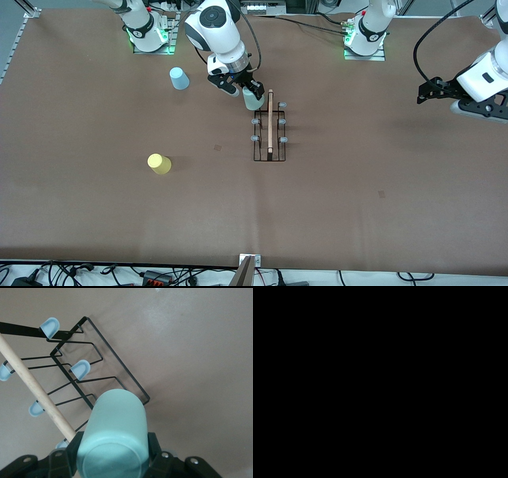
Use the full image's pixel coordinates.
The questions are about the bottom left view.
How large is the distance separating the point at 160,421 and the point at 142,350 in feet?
0.525

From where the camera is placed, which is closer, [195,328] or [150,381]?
[195,328]

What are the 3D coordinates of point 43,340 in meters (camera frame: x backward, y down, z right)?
(-0.377, -0.108, -0.208)

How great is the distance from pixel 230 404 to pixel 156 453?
25.2cm

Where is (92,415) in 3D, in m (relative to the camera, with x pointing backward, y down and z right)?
(-0.152, 0.031, -0.035)

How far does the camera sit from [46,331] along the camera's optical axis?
0.655 ft

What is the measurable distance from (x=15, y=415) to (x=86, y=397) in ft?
0.867

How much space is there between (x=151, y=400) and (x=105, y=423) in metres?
0.224

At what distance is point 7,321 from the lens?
39.2cm

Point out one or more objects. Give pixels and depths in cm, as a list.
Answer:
- mint cup [114, 435]: 11.4 cm
- dowel [35, 391]: 19.1 cm

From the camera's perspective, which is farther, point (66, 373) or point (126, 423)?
point (66, 373)

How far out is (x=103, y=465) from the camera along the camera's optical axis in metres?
0.115

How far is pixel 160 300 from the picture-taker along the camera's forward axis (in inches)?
11.40

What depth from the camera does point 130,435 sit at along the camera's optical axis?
4.58 inches

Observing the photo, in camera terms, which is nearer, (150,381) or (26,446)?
(150,381)

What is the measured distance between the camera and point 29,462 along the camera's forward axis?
10.3 cm

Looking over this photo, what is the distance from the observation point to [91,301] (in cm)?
32.5

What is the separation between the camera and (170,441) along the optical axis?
345 mm
